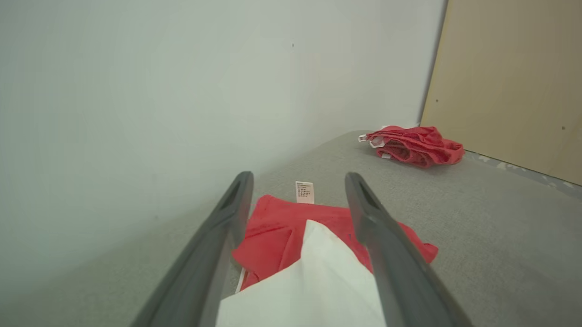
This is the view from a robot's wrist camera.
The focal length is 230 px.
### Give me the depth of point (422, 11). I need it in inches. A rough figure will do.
36 in.

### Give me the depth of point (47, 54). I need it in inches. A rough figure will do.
12 in.

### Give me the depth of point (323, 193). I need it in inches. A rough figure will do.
16 in.

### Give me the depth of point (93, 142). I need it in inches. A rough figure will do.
15 in.

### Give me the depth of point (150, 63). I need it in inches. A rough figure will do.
16 in.

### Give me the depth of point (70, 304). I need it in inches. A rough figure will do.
9 in.

